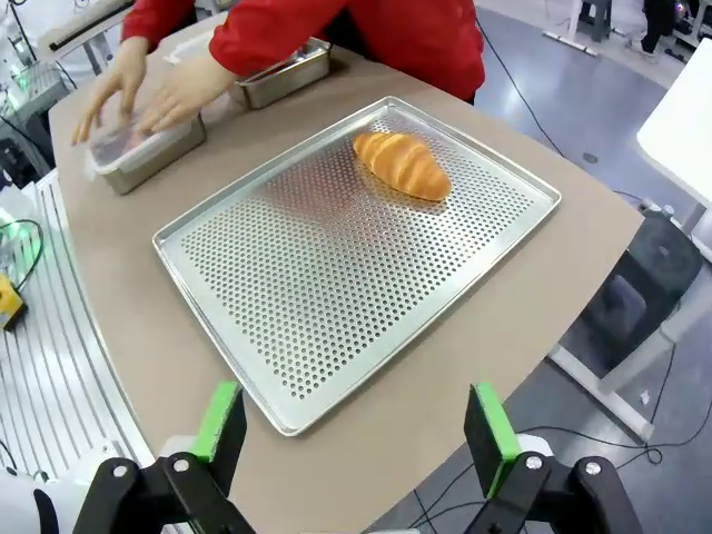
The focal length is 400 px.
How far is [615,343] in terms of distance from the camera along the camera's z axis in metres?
1.15

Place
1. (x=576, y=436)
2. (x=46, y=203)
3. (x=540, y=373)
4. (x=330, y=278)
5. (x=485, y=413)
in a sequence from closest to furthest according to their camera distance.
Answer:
(x=485, y=413) < (x=330, y=278) < (x=46, y=203) < (x=576, y=436) < (x=540, y=373)

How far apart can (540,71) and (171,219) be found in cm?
268.3

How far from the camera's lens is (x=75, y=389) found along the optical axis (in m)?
0.51

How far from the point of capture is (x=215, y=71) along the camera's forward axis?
1.521 ft

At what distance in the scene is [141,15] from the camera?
497mm

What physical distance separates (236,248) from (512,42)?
3.06m

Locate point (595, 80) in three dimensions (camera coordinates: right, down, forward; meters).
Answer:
(1.673, -1.362, 2.246)

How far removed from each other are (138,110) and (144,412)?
61.2 cm

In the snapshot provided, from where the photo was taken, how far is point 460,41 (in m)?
0.62

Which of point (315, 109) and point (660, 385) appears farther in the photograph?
point (660, 385)

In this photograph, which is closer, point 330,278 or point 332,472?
point 332,472

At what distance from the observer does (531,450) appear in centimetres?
9.6

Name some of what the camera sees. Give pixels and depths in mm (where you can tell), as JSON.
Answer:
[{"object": "clear airtight container", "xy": [146, 150]}, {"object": "perforated metal tray", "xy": [335, 289], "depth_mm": 404}, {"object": "croissant", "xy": [403, 166], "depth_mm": 444}]

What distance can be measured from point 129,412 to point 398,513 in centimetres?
82.0

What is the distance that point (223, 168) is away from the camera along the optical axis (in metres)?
0.53

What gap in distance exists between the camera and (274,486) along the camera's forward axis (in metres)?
0.30

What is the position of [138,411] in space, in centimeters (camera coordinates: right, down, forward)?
(-21.8, 13.6, 34.5)
